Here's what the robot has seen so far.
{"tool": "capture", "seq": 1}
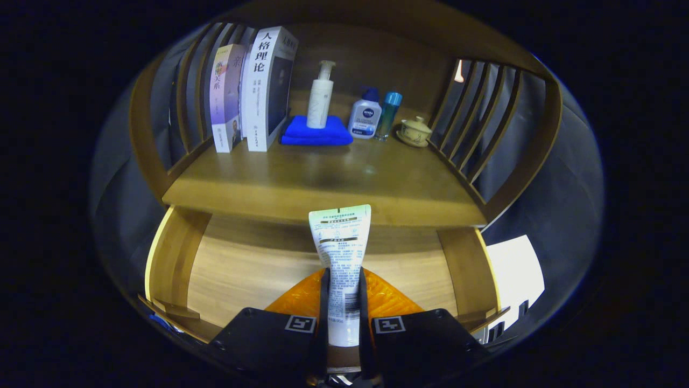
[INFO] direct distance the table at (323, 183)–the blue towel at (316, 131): 14.4 centimeters
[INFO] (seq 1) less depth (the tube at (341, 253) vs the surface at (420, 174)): The tube at (341, 253)
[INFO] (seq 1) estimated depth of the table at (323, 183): 23.5 centimeters
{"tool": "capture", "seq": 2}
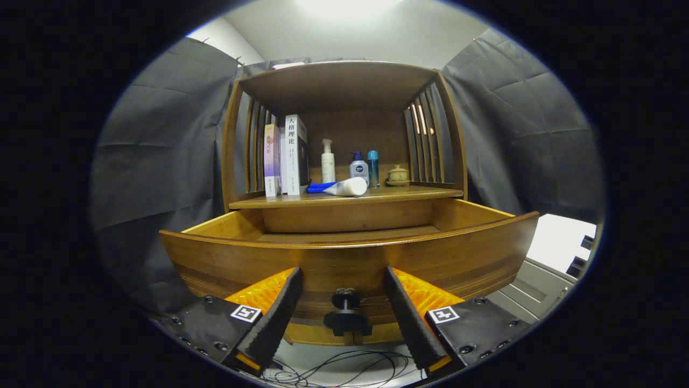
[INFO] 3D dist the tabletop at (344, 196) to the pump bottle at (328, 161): 25.6 centimeters
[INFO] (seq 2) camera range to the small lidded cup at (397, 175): 57.9 centimeters
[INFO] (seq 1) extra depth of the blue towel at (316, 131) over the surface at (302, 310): 22.5 centimeters
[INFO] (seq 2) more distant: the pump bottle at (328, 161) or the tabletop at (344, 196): The pump bottle
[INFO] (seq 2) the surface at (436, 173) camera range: 47.2 centimeters
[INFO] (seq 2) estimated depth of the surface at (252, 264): 13.8 centimeters
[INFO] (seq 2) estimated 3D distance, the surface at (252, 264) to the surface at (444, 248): 17.8 centimeters
